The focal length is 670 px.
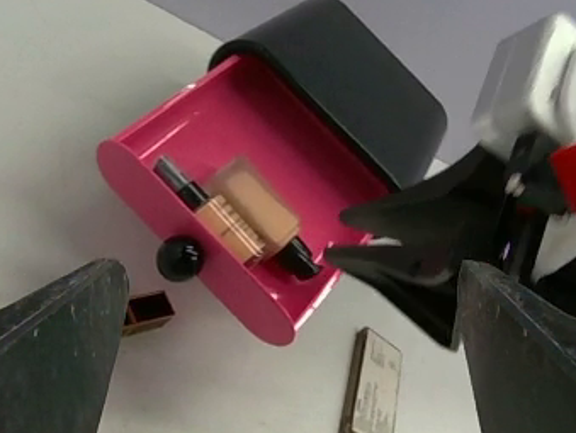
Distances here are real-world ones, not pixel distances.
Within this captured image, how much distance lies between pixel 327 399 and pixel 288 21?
331mm

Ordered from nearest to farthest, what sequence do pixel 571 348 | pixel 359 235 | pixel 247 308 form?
pixel 571 348 < pixel 247 308 < pixel 359 235

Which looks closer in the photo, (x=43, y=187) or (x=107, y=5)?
(x=43, y=187)

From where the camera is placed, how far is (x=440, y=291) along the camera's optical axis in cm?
27.8

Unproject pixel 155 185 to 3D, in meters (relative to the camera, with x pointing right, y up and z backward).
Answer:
(-0.083, 0.019, -0.423)

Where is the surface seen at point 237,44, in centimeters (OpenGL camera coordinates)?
(-3.9, 13.2, -51.0)

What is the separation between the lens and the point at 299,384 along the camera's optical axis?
0.586 metres

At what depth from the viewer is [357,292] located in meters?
0.708

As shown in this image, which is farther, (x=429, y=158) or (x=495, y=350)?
(x=429, y=158)

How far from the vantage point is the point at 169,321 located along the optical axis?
537 mm

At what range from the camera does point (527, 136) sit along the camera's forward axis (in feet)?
0.616

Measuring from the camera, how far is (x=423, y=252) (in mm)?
275

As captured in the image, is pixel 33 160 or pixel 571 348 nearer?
pixel 571 348

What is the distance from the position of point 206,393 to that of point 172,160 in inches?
7.37

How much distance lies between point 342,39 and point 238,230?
0.777 feet

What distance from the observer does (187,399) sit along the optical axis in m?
0.507

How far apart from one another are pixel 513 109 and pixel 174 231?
0.965 feet

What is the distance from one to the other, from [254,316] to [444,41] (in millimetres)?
565

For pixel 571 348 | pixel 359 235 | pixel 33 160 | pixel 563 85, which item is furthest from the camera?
pixel 33 160

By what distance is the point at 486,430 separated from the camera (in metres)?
0.126

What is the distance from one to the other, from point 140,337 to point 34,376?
0.417 metres

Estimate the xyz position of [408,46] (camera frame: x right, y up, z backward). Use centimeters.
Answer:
(16.0, 22.4, -87.0)

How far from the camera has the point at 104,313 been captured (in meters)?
0.139
